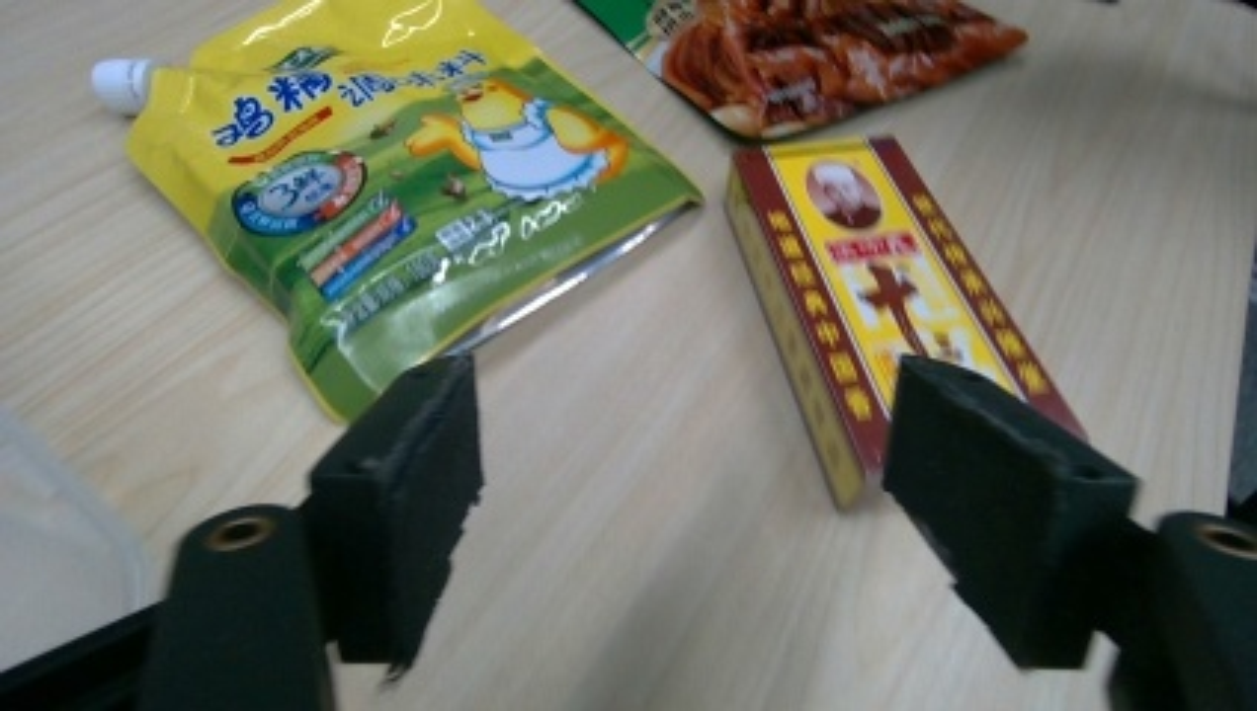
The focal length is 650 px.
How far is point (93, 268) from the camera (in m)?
0.211
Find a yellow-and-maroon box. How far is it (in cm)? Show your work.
Position in the image: (876, 288)
Endpoints: (778, 342), (978, 267)
Apparent size = √((978 - 778)² + (342 - 267)²) = 214 px
Actual size ≈ 6.2 cm
Distance = focal length · actual size / apparent size = 650 · 6.2 / 214 = 18.8 cm
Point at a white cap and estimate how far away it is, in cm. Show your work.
Position in the image: (120, 75)
Endpoints: (123, 60), (123, 114)
Apparent size = 114 - 60 = 54 px
Actual size ≈ 1.9 cm
Distance = focal length · actual size / apparent size = 650 · 1.9 / 54 = 22.9 cm
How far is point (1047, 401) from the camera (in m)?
0.160
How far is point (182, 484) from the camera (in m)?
0.169
